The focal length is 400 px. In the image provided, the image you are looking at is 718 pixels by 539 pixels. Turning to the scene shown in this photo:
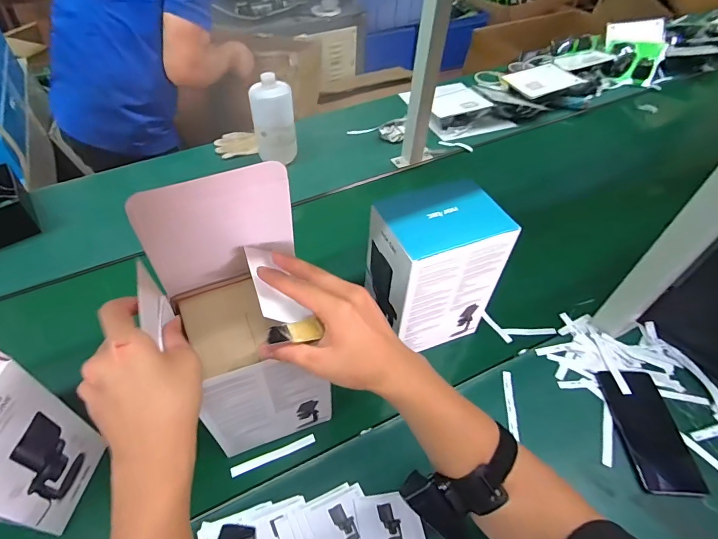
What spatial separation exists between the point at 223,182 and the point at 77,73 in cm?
83.6

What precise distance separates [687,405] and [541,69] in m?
1.014

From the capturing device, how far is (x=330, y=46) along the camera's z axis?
198.1cm

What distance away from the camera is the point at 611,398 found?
619mm

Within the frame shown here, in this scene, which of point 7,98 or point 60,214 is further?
point 7,98

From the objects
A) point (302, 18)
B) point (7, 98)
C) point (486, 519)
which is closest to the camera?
point (486, 519)

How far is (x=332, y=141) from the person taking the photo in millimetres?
1058

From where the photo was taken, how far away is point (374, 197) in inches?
42.54

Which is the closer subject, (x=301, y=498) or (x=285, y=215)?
(x=285, y=215)

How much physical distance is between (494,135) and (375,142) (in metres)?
0.321

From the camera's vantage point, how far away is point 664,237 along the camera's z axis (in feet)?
1.892

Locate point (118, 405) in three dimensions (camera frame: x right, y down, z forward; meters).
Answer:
(-0.179, 0.101, 0.281)

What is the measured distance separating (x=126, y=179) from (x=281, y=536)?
88.9cm

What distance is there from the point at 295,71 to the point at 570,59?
0.940 meters

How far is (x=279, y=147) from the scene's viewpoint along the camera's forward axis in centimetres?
95.3

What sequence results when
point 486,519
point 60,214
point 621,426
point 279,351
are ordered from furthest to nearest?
point 60,214 > point 621,426 > point 486,519 > point 279,351

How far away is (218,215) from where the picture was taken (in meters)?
0.387

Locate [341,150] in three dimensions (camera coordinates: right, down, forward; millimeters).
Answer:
(-52, -314, 1062)

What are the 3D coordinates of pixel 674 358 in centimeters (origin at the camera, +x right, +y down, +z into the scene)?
(47.7, 13.6, 67.3)

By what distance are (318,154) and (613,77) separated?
101.9 cm

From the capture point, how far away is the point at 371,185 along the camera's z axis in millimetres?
1072

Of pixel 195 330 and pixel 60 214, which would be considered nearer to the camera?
pixel 195 330

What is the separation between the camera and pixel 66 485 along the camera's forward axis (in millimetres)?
455
